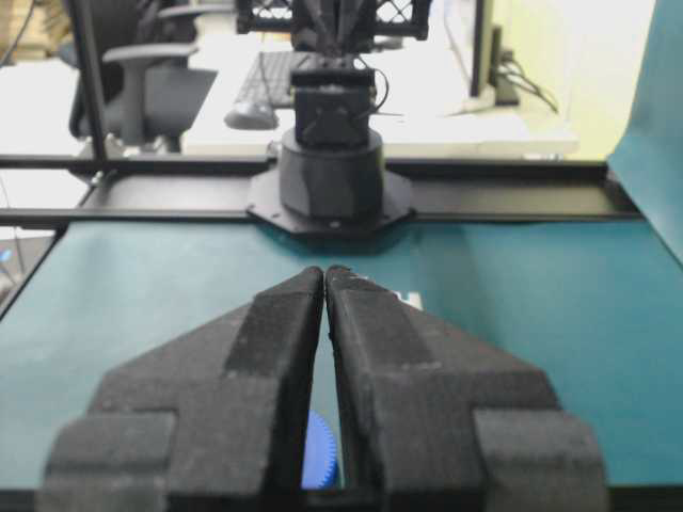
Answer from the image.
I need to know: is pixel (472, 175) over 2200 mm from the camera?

no

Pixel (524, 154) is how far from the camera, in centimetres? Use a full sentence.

Relative to the camera, pixel (524, 154) sits at a depth of 111.7 cm.

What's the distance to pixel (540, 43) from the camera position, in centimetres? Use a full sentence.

In camera coordinates, pixel (540, 43) has a depth of 234.0 cm.

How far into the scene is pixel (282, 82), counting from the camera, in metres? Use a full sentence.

The distance from the camera to pixel (282, 82) is 1.335 m.

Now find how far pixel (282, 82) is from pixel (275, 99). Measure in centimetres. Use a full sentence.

As the crow flies, pixel (275, 99) to pixel (282, 82) is 10.3 cm.

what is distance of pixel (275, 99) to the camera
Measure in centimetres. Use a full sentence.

The z-distance from the camera to pixel (275, 99) is 124.7 cm.

